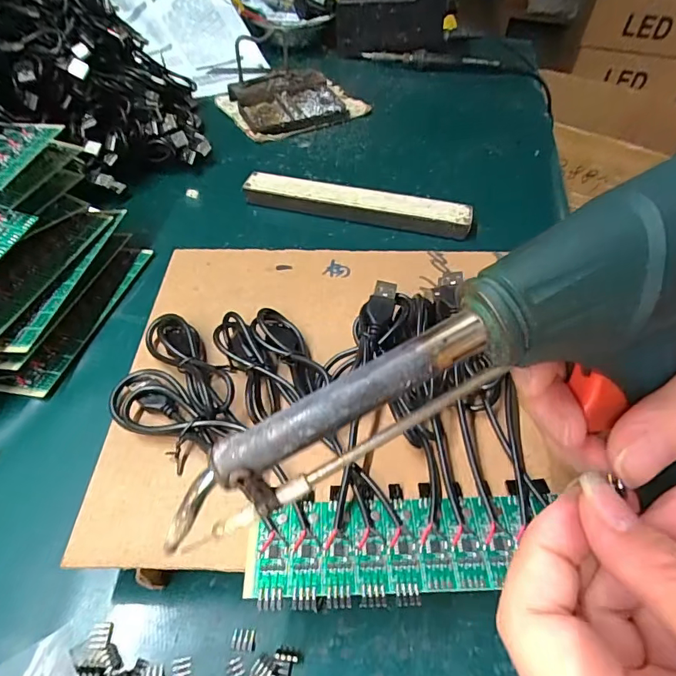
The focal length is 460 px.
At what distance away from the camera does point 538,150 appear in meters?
0.490

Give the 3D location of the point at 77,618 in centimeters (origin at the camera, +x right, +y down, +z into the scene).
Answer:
(-11.6, 12.5, 20.5)

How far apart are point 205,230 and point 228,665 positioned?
0.335 meters

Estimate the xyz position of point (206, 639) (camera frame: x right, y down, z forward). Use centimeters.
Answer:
(-5.7, 13.1, 20.1)

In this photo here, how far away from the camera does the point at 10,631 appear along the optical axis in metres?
0.203

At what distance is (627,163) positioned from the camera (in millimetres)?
1125

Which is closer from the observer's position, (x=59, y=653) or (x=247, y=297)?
(x=59, y=653)

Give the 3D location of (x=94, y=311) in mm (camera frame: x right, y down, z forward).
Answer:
(-174, -19, 330)

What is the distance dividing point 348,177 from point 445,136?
0.143m

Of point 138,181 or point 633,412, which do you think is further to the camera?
point 138,181

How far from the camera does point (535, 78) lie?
2.067 ft

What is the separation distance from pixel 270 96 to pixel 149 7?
0.262m

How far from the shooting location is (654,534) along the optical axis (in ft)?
0.408

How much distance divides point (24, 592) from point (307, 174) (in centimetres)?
39.7

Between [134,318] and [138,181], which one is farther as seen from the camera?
[138,181]

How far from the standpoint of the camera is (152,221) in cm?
41.7

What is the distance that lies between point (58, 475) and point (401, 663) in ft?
0.649

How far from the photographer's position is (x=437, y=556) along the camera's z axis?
191 mm

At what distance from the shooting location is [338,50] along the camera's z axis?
0.644m

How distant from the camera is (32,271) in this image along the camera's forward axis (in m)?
0.300

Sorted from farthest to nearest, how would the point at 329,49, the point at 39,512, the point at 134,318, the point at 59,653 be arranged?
the point at 329,49 > the point at 134,318 > the point at 39,512 > the point at 59,653

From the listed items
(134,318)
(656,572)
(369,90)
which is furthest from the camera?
(369,90)

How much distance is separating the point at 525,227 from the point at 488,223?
31 millimetres
